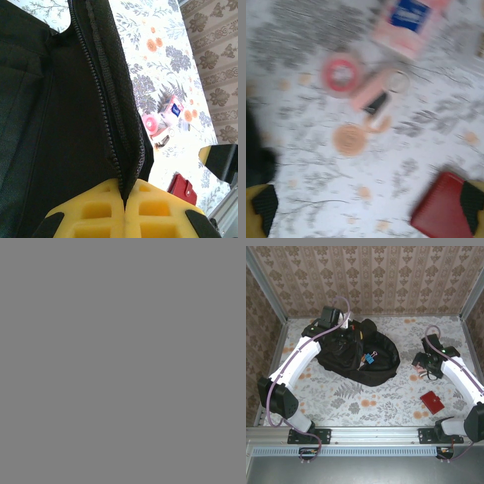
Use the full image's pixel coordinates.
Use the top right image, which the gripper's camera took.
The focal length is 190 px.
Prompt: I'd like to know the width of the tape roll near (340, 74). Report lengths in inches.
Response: 2 inches

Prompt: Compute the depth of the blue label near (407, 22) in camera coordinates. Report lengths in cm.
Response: 18 centimeters

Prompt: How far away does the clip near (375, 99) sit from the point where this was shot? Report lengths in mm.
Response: 199 millimeters

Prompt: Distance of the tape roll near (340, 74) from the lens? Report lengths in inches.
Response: 9 inches

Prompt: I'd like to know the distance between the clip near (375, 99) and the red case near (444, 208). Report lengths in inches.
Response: 6 inches

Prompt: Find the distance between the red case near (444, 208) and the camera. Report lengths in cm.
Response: 21 centimeters

